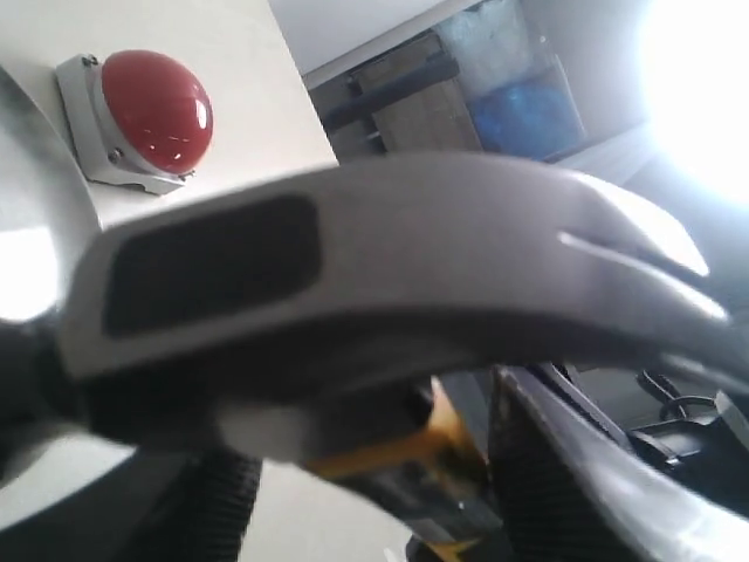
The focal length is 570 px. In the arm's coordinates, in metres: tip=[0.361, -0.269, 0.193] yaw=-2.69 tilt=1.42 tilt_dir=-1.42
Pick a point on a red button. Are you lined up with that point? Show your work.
Red button: at (158, 109)
Where the gripper would land if it went straight down: left of the picture
Offset right in the picture ≈ -0.004 m
Offset up in the picture ≈ 0.276 m
Picture right, in the arm's axes = (cos(yaw), sin(yaw)) = (cos(-2.69), sin(-2.69)) = (-0.900, -0.436)
Picture up, in the arm's axes = (-sin(yaw), cos(yaw)) = (0.436, -0.900)
Move = offset right × picture right + offset up × picture up = -0.004 × (-0.900, -0.436) + 0.276 × (0.436, -0.900) = (0.124, -0.247) m
New position = tip + move = (0.361, -0.269) + (0.124, -0.247) = (0.485, -0.516) m
Length of the move = √(0.124² + (-0.247)²) = 0.276 m
Lined up (within 0.02 m)? 0.276 ≥ 0.02, so no
